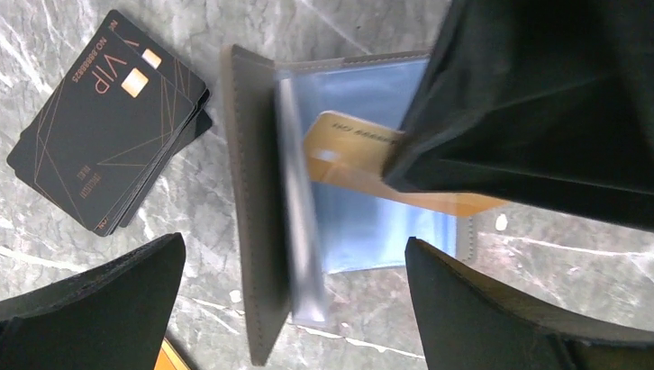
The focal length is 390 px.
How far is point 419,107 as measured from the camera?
10.0cm

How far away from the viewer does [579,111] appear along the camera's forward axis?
0.075 m

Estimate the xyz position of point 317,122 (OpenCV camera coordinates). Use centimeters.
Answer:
(-0.3, -1.8, 11.4)

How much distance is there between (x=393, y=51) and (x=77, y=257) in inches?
7.62

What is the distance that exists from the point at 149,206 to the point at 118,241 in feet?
0.089

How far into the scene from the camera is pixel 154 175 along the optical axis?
0.189 meters

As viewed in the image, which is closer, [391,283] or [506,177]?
[506,177]

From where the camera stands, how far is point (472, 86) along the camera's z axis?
2.50 inches

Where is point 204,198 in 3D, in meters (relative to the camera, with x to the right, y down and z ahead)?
(-0.063, 0.007, 0.195)

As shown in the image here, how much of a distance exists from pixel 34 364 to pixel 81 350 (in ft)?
0.048

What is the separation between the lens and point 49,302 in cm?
7.6

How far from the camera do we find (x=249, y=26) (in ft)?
0.585

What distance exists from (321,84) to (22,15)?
0.144m

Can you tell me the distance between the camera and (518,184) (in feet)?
0.356

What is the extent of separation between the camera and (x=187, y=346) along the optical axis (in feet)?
0.695

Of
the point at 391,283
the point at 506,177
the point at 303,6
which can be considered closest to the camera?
the point at 506,177

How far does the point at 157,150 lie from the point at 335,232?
96mm

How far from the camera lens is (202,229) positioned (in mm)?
198

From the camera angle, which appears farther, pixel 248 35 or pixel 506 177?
pixel 248 35

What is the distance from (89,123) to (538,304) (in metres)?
0.193

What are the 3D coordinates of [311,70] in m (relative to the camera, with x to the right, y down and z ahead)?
(-0.007, -0.052, 0.180)

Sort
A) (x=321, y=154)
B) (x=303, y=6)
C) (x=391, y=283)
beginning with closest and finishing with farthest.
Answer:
(x=321, y=154)
(x=303, y=6)
(x=391, y=283)

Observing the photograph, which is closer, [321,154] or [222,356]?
[321,154]
